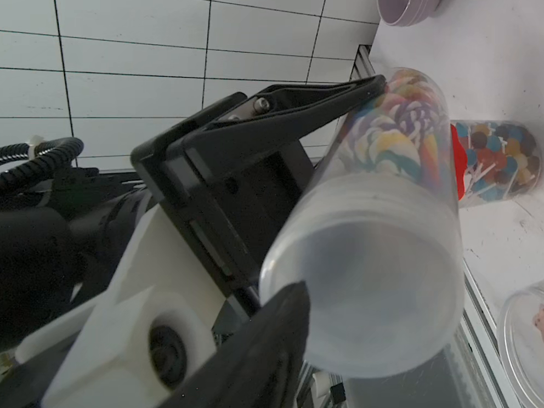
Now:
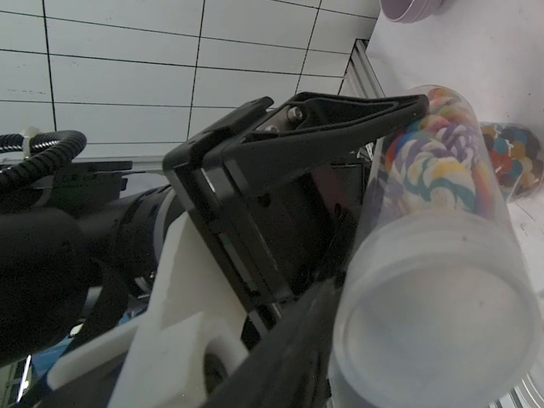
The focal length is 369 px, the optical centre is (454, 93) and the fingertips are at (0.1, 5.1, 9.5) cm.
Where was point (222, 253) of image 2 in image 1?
[195, 240]
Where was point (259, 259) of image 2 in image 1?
[229, 244]
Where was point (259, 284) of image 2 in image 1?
[232, 268]
